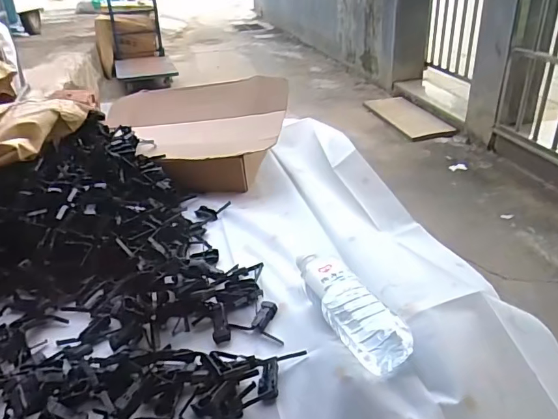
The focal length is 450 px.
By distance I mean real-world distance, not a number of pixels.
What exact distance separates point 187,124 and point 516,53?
174.1 centimetres

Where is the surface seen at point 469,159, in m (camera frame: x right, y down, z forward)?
(0.945, -0.246, 2.165)

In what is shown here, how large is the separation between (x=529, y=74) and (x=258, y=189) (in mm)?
1742

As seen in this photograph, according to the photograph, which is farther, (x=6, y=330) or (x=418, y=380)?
(x=6, y=330)

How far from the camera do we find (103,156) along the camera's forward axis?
82.4 cm

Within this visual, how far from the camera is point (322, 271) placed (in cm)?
57.9

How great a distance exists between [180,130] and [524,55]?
1.760m

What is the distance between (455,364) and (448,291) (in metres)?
0.104

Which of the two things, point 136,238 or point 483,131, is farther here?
point 483,131

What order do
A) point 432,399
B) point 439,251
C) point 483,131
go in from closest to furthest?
point 432,399 → point 439,251 → point 483,131

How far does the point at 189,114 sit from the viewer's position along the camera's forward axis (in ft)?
3.420

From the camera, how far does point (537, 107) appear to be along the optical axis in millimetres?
2068

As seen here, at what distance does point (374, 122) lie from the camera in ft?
8.855

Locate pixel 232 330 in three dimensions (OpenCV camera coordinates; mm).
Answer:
(-61, 156, 588)

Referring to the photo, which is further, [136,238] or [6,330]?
[136,238]

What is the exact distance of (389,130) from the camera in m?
2.558

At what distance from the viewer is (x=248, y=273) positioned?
0.651 metres

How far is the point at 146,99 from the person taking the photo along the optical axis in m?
1.068

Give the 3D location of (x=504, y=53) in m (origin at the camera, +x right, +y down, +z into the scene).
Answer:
(1.067, -0.738, 2.043)

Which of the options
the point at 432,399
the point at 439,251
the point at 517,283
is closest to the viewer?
the point at 432,399

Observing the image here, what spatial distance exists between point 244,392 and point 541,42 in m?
2.096

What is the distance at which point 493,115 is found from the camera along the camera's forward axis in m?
2.187

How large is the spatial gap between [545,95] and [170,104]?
1.758 m
